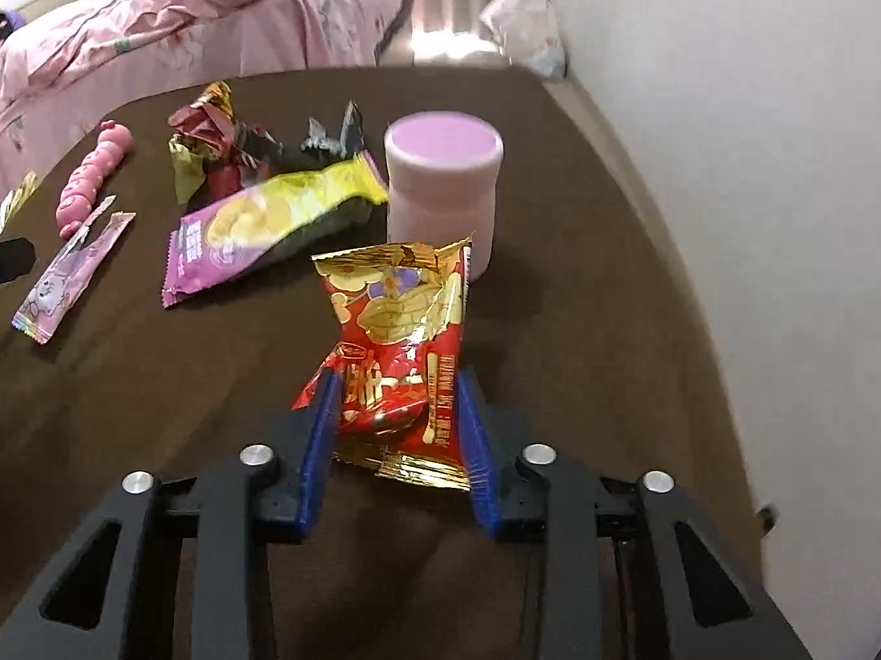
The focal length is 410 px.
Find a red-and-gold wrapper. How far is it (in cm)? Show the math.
Location: (397, 297)
Opposite edges: (390, 477), (391, 244)
Apparent size = sqrt((391 - 390)^2 + (477 - 244)^2) = 233 px
Actual size ≈ 7.8 cm
Distance from the camera = focal length * actual size / apparent size = 410 * 7.8 / 233 = 13.7 cm
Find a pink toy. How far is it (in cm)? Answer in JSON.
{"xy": [77, 197], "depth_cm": 22.9}
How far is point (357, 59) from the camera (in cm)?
62.5
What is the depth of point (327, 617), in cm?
9.3
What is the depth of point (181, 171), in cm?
23.6
